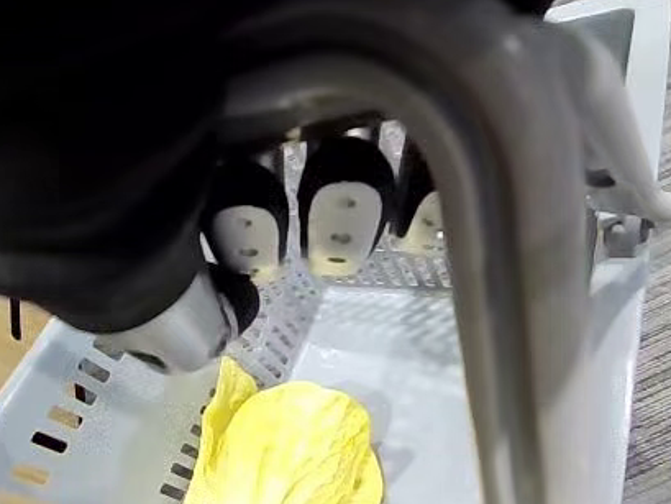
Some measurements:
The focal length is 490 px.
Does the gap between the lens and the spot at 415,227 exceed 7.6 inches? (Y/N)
N.
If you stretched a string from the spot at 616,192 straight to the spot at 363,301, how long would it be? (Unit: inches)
10.8 inches.
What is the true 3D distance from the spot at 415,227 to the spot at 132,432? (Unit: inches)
8.7 inches.
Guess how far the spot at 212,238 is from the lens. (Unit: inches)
4.1 inches.
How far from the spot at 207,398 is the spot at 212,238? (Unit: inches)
9.6 inches.
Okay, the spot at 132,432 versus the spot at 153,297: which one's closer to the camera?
The spot at 153,297.
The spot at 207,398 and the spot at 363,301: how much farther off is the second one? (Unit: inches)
3.0 inches.
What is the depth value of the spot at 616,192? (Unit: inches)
5.1 inches.
